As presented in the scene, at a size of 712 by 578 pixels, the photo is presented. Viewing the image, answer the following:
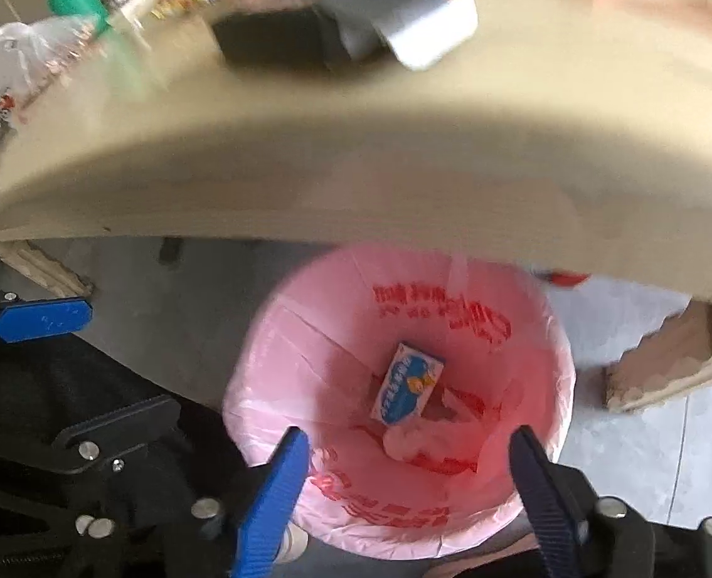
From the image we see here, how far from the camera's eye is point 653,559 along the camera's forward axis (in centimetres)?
4.0

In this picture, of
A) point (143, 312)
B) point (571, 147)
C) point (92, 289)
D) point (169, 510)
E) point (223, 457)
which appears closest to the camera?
point (571, 147)

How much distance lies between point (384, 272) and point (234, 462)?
0.903ft

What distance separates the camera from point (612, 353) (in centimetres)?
45.9

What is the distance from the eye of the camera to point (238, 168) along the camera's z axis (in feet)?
0.508

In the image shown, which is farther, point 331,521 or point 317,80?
point 331,521

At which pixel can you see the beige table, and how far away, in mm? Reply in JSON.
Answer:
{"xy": [475, 162], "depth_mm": 119}

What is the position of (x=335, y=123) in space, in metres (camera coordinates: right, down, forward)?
(-0.008, -0.056, 0.121)

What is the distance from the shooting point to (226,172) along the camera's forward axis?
0.159 meters

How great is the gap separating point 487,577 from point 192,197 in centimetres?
39.1

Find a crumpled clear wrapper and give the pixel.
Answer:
[418, 438]

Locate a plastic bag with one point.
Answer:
(36, 46)

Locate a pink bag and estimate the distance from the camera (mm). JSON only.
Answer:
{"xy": [286, 350], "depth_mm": 344}

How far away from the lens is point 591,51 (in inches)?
4.13

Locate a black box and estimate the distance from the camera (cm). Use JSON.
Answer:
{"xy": [274, 39], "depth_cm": 11.4}

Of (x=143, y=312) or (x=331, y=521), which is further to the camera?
(x=143, y=312)

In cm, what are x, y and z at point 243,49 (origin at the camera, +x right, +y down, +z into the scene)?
(-4.8, -9.7, 12.9)

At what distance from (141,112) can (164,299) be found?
0.648 metres

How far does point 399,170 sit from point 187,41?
0.193m

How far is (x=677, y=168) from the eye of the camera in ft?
0.273

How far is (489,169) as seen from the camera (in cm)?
11.9

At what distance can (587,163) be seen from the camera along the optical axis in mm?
99
